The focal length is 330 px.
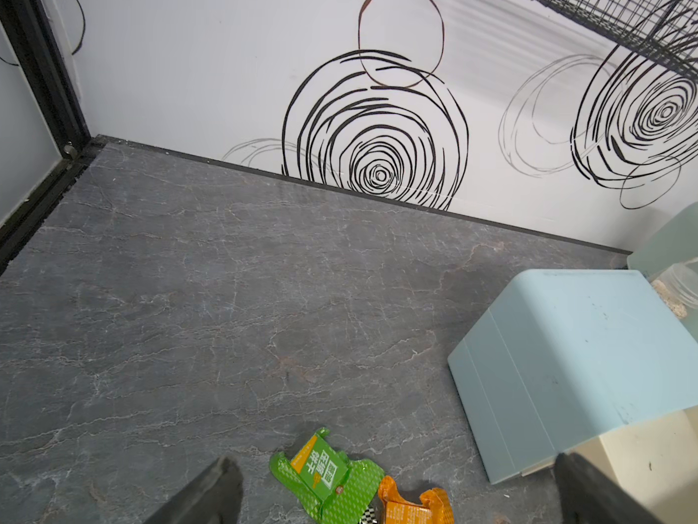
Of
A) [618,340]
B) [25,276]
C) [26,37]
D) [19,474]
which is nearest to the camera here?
[618,340]

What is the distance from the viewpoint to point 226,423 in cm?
31.2

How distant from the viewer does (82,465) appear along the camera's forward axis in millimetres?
277

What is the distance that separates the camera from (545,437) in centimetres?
24.0

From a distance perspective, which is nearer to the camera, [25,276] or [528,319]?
[528,319]

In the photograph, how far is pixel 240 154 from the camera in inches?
22.26

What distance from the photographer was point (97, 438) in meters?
0.289

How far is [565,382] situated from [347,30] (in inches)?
18.29

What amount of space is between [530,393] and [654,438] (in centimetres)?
12.4

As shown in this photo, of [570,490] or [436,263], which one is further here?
[436,263]

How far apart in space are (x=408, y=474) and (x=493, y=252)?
37.5 cm

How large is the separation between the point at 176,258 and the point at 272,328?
0.136 metres

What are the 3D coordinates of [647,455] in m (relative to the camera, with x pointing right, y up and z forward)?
(0.254, -0.154, 0.243)

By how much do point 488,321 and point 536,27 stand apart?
40.5 centimetres

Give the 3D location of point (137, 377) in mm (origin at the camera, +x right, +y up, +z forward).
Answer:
(-184, -98, 324)

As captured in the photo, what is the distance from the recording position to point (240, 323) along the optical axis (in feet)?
1.232

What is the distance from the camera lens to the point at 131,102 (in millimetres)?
519

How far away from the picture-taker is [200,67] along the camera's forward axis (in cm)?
49.0

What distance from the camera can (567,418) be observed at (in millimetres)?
222

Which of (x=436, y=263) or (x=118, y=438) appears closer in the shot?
(x=118, y=438)

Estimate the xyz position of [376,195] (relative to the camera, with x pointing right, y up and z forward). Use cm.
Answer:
(5.4, 11.2, 61.5)

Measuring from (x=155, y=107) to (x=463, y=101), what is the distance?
44.6 cm

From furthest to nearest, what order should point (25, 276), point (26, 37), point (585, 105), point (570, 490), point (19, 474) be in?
point (585, 105) > point (26, 37) > point (25, 276) > point (19, 474) > point (570, 490)
